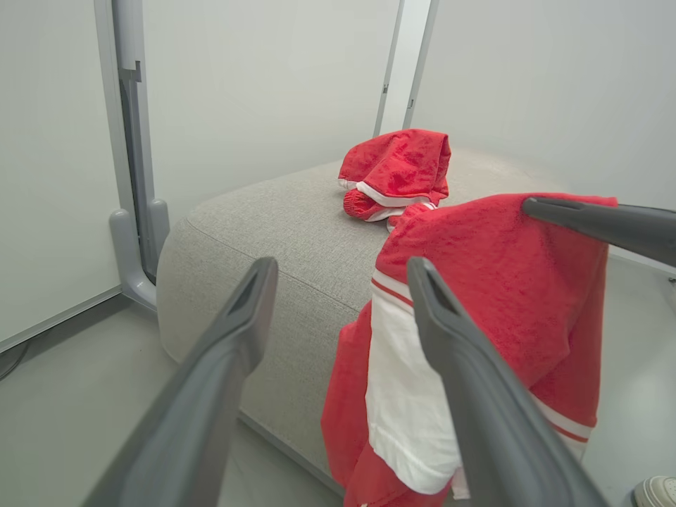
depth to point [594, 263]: 176 mm.
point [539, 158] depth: 1206 mm.
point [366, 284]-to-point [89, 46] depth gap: 154 mm.
